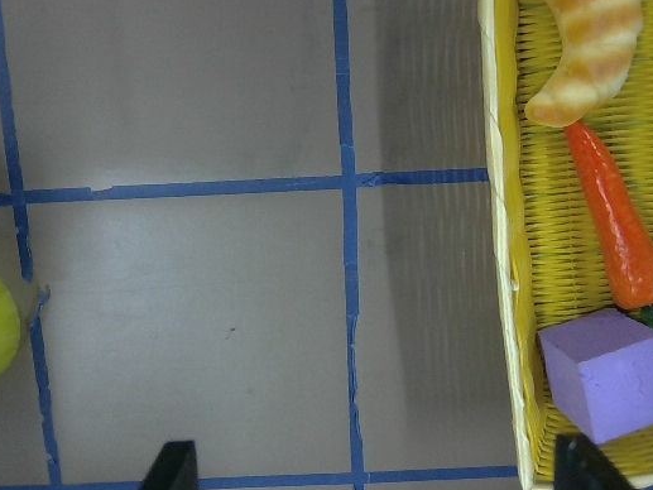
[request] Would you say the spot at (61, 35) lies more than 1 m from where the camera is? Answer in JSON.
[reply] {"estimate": false}
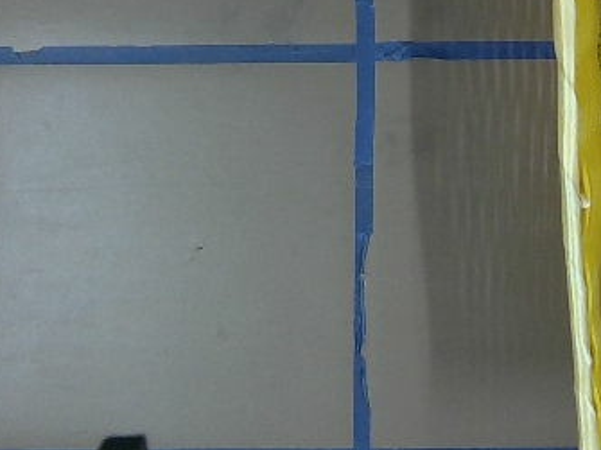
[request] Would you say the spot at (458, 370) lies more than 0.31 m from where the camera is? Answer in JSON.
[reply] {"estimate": true}
